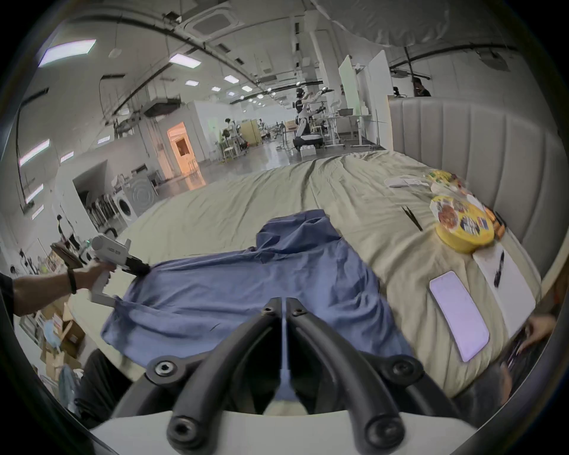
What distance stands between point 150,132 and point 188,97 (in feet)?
7.464

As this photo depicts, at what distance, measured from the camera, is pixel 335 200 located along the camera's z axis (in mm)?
515

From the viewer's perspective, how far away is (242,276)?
338 millimetres

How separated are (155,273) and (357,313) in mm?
525

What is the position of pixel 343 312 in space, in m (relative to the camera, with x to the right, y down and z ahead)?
(0.089, 0.130, 0.226)

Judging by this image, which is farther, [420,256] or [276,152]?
[276,152]

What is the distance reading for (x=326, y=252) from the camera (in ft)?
1.113

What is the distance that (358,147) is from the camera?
3176mm

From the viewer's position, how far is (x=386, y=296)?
0.231 metres

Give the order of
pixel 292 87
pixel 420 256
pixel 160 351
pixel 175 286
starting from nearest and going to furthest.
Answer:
pixel 160 351 → pixel 420 256 → pixel 175 286 → pixel 292 87

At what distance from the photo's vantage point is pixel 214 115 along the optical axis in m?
6.016

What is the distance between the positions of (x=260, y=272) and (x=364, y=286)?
8.07 inches

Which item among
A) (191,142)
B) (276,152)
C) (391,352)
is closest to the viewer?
(391,352)

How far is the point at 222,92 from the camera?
18.002 ft

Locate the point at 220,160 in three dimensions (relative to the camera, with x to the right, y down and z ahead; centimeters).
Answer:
(-243.7, -254.2, 581.7)

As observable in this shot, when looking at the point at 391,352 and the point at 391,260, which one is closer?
the point at 391,352

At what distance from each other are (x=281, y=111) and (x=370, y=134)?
4.379 metres

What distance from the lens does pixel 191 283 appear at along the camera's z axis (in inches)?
13.57

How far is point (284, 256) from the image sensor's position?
1.187ft

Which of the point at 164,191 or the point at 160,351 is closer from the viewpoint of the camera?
the point at 160,351

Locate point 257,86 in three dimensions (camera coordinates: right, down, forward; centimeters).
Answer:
(-113.3, -599.1, 541.7)

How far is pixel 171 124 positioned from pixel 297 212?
835.9 centimetres

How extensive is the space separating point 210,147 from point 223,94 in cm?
259.0
